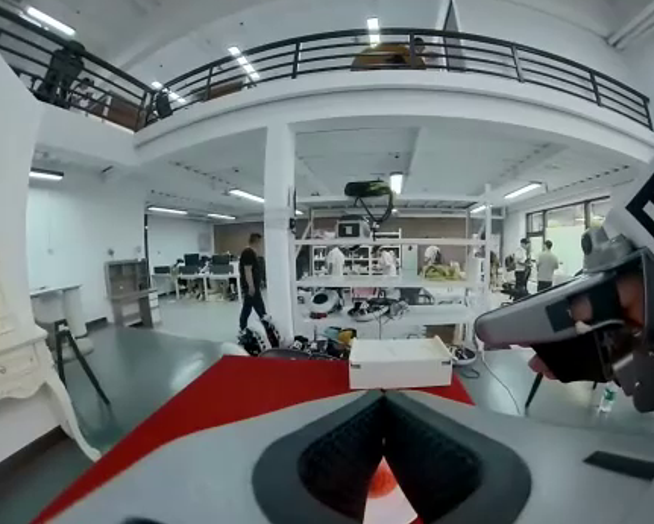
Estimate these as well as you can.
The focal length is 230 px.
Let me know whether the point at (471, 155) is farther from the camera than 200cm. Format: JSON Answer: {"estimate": true}
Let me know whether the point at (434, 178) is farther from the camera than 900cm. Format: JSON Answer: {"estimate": false}
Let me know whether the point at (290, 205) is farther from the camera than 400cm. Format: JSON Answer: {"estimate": false}
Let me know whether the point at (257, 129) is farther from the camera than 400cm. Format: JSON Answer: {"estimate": false}
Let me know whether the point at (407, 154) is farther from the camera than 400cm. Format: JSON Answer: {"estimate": false}
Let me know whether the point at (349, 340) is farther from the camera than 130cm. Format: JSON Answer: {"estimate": true}
